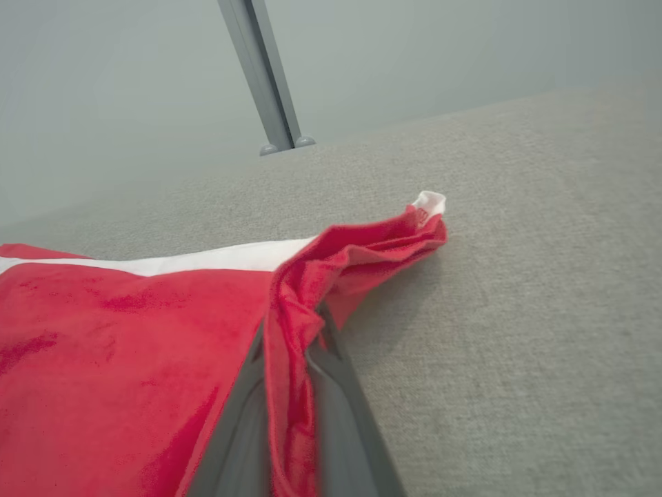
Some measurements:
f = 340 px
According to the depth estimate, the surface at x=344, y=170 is 27 cm from the camera.
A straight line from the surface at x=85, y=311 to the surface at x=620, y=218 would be 28 cm long.
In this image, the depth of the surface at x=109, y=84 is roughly 58 cm.
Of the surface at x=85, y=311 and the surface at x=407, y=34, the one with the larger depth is the surface at x=407, y=34.
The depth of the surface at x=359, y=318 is 16 cm.
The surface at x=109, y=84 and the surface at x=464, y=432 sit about 73 cm from each other.
